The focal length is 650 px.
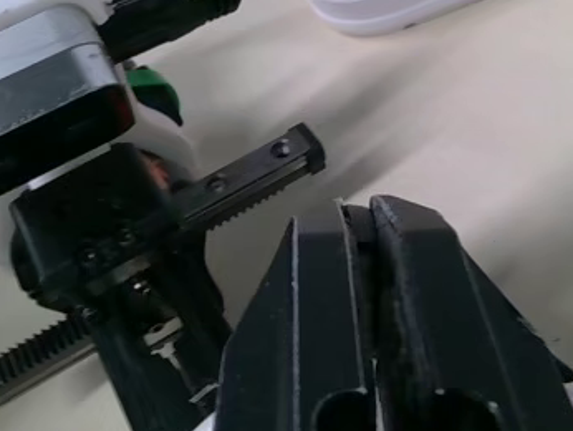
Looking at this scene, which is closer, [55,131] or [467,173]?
[55,131]

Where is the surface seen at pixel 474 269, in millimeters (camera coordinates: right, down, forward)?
(23, 6, 77)

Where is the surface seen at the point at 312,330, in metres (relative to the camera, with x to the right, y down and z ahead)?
(0.003, 0.012, 0.068)

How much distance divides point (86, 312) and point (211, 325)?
0.105 ft

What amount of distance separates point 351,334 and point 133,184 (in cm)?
10.4

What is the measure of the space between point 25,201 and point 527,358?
0.128 m

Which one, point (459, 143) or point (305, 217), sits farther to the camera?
point (459, 143)

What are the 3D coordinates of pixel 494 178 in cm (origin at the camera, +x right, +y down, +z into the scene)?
(6.8, -1.2, 20.7)

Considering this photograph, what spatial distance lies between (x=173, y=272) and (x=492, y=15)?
0.549 feet

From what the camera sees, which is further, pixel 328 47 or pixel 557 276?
pixel 328 47

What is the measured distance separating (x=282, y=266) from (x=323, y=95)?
19.7cm

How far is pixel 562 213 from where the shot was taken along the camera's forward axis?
189 millimetres

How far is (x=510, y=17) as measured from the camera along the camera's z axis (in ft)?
0.802

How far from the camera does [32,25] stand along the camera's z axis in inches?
4.90

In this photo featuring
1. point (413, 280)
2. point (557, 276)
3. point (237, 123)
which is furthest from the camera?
point (237, 123)

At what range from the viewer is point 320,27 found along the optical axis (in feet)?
0.961

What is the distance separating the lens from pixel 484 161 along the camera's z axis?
213mm

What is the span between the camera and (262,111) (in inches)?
10.91

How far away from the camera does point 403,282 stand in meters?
0.074

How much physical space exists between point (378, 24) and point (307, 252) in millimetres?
212

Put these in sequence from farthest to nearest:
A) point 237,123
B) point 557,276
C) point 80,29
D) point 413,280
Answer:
point 237,123
point 557,276
point 80,29
point 413,280

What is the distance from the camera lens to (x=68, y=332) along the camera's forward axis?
17.9 cm

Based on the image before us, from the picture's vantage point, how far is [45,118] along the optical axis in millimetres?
124
